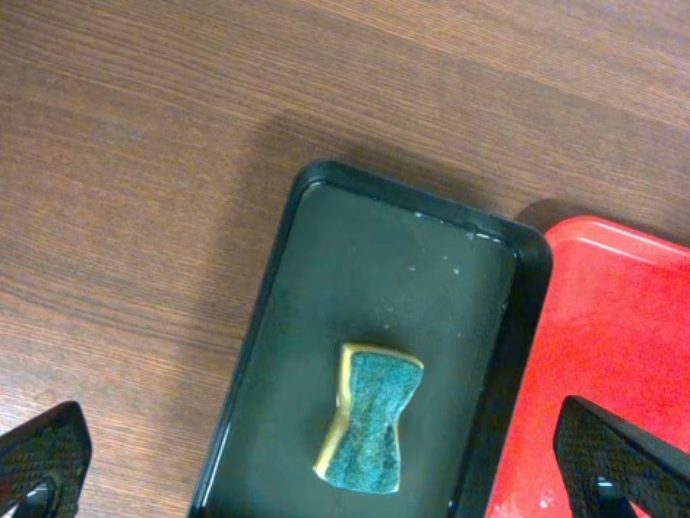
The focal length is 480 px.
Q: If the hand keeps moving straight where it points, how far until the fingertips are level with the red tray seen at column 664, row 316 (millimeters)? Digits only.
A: 247
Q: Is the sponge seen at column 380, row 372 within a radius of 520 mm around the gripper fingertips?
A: Yes.
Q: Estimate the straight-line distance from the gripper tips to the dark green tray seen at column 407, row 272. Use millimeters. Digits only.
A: 264
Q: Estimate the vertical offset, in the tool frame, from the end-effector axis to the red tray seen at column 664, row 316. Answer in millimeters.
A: 136 down
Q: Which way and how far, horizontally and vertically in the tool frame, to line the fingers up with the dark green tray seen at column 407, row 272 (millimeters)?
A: 60 to the right; 93 down
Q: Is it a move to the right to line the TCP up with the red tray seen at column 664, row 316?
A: Yes.
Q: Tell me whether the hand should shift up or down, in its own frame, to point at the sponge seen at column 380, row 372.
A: down
